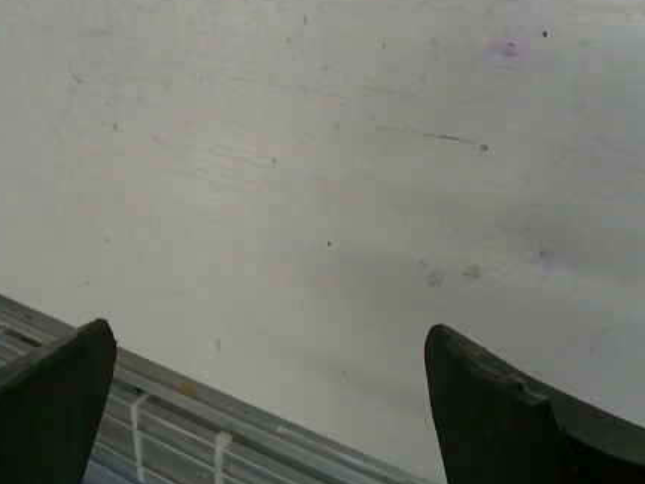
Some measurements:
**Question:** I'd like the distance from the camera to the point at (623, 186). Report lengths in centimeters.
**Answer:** 19.5

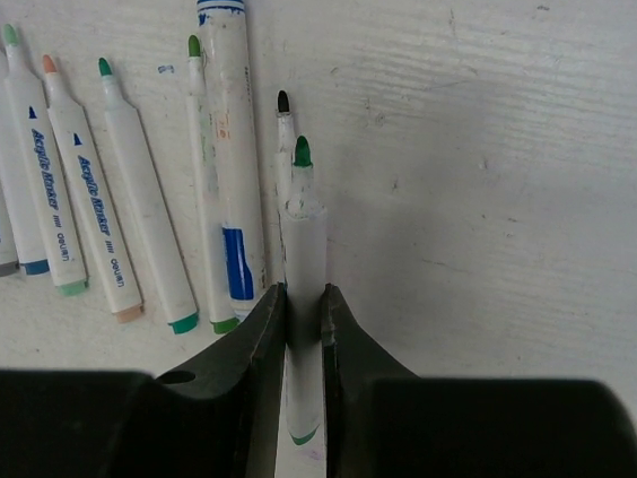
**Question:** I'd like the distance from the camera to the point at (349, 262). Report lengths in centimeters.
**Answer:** 16.7

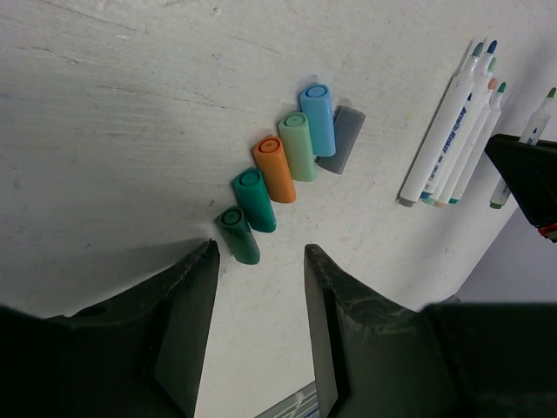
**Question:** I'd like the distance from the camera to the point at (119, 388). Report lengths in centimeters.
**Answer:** 6.3

